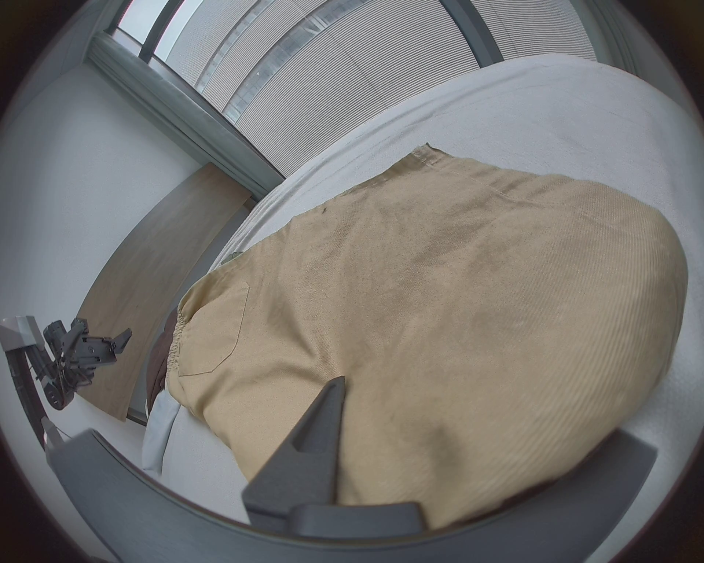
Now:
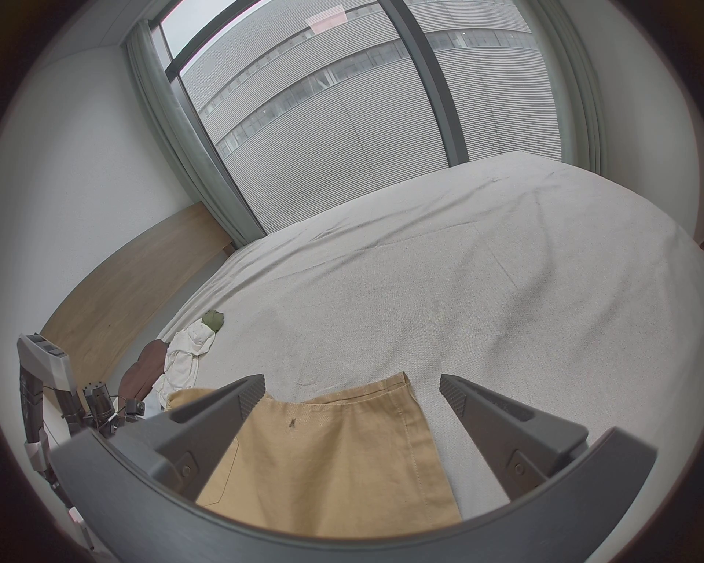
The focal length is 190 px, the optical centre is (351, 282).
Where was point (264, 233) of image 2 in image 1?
[283, 178]
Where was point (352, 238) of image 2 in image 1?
[392, 129]
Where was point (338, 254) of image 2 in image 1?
[378, 144]
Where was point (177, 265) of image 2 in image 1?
[198, 229]
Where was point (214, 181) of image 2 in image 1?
[219, 135]
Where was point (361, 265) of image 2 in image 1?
[417, 136]
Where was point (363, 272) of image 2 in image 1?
[424, 139]
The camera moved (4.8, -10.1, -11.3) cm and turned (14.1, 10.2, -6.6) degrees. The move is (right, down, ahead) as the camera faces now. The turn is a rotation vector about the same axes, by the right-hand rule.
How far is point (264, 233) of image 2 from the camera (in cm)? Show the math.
Match in image 1: (283, 178)
Lens distortion: too large to triangulate
Depth by eye ≈ 130.3 cm
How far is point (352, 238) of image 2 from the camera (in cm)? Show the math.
Match in image 1: (392, 129)
Lens distortion: too large to triangulate
Depth by eye ≈ 52.4 cm
